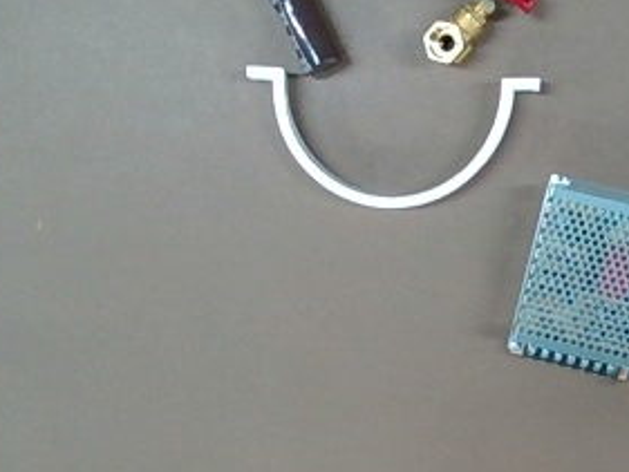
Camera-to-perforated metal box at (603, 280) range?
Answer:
Roughly 56.2 cm
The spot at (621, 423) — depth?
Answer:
Roughly 60.2 cm
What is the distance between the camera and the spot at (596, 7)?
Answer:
Roughly 57.3 cm
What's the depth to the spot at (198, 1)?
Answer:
Roughly 63.4 cm
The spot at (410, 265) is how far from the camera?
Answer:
Roughly 62.3 cm
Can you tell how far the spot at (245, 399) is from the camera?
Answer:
Roughly 66.3 cm
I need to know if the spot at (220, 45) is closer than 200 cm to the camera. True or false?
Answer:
True
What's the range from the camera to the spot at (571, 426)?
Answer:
Roughly 61.1 cm
